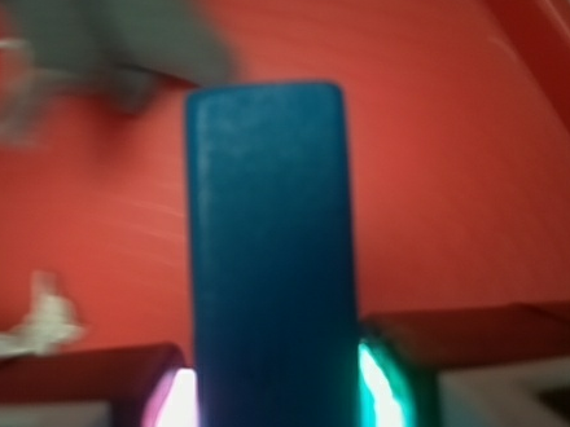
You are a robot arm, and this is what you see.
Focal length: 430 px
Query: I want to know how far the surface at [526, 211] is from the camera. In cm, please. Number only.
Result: 15.2
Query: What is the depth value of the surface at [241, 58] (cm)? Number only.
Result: 15.5
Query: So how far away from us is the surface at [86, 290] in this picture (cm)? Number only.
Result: 15.3
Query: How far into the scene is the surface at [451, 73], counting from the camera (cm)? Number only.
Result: 15.5
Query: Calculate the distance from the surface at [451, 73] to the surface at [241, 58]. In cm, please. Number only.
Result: 7.6
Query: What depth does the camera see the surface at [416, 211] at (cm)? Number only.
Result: 15.2
